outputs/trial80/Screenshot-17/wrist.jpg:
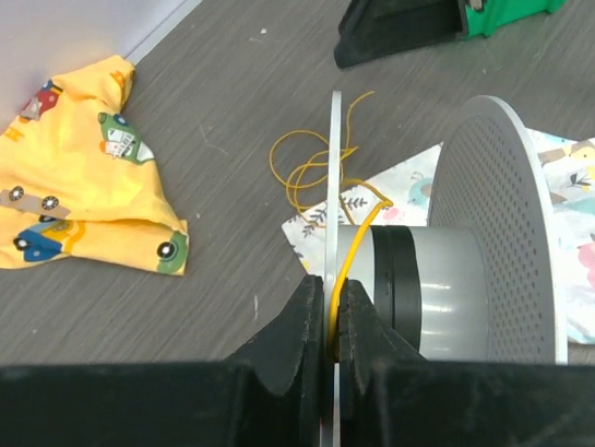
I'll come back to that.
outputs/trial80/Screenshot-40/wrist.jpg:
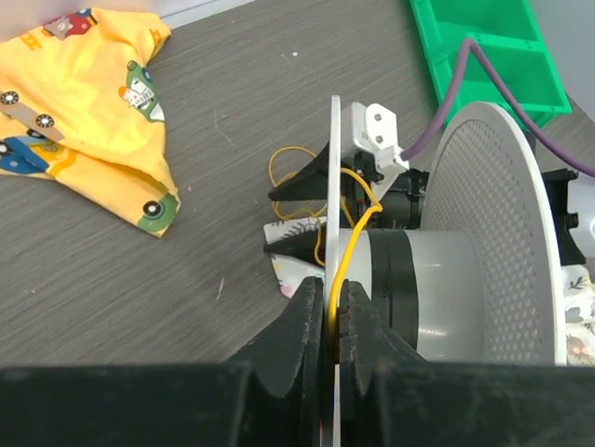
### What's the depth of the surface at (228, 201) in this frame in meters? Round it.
0.56

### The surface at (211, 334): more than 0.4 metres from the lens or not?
yep

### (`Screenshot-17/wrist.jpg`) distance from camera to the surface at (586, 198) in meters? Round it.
0.45

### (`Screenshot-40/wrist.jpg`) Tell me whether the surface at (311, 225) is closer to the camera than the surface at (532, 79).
yep

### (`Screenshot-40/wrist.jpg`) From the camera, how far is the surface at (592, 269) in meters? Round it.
0.63

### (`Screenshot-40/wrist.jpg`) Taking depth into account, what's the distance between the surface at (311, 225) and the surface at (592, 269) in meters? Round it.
0.41

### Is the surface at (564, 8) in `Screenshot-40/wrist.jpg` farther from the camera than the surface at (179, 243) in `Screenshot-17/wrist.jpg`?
yep

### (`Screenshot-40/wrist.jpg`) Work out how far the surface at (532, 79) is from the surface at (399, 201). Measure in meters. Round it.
0.45

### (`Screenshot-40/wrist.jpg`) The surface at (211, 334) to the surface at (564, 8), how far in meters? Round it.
0.76

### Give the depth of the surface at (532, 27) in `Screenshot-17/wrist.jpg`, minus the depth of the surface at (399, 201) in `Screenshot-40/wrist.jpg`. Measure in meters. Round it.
0.16

